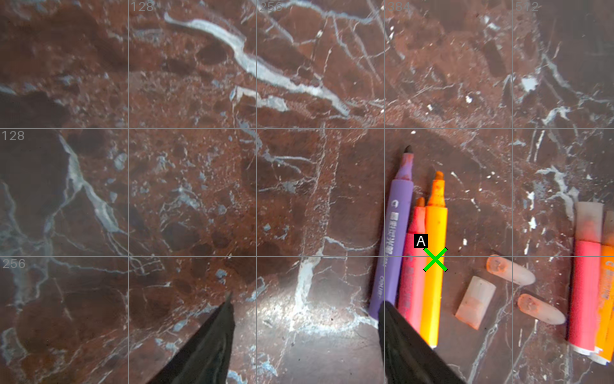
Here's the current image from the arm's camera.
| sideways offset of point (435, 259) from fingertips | 9.7 centimeters right. |
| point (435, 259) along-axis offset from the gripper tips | 5.8 centimeters. |
